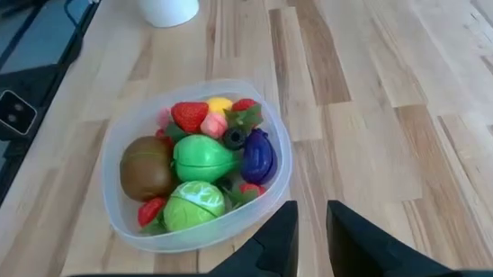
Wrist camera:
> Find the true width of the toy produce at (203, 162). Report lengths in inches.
2.4 inches
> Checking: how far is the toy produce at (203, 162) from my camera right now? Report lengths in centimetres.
27.1 centimetres
